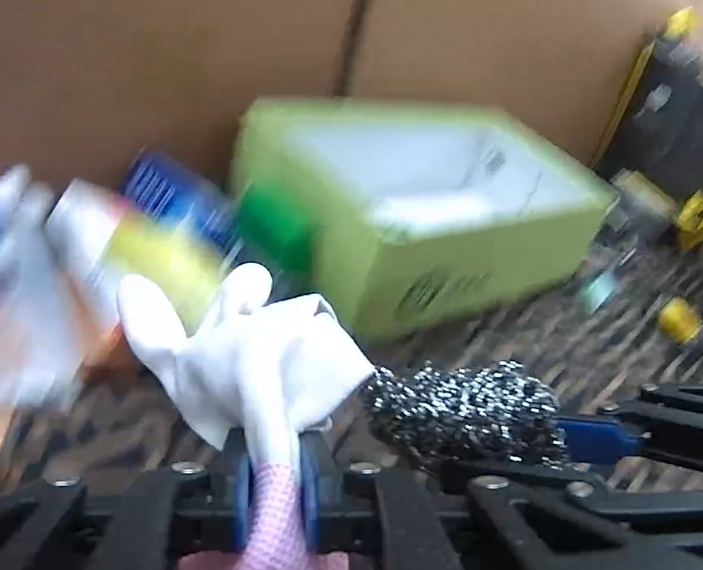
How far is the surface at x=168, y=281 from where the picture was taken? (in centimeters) About 28.7cm.
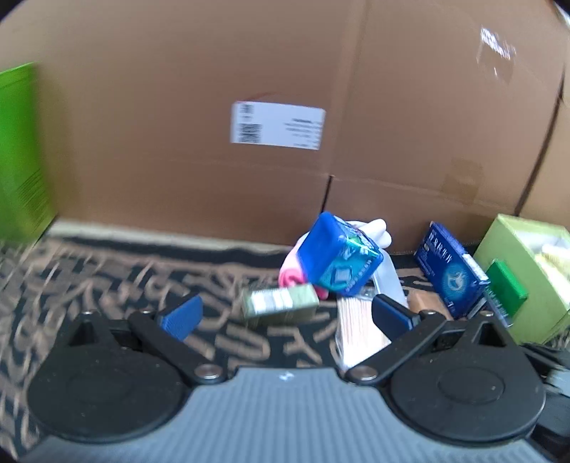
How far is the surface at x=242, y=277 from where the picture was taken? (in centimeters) About 25.6cm.
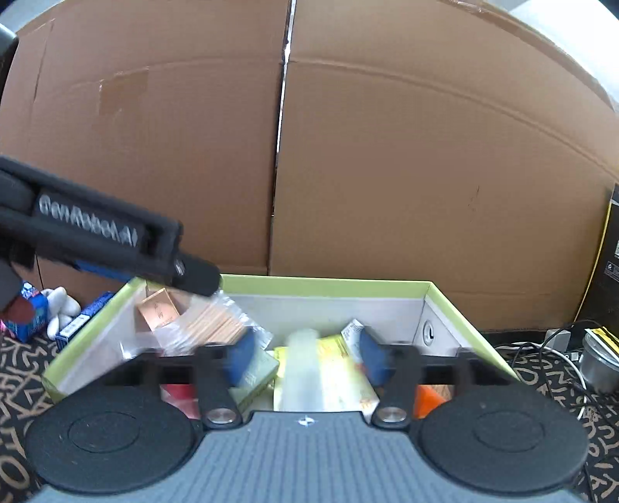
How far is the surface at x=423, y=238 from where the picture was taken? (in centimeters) About 28.8cm.
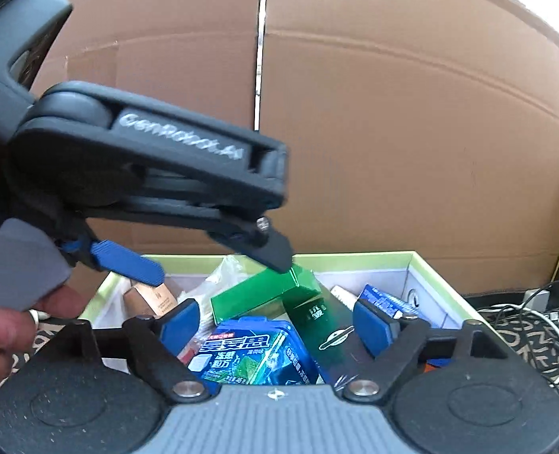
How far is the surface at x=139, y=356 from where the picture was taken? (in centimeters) About 6.6cm.
